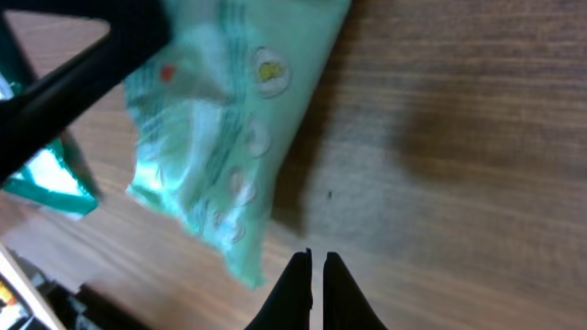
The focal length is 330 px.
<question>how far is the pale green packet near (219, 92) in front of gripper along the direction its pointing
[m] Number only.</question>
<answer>0.022</answer>
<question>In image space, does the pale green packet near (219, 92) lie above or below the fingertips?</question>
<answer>above</answer>
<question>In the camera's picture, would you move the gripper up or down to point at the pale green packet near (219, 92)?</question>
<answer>up</answer>
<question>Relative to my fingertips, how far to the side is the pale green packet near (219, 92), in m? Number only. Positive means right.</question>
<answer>-0.028</answer>
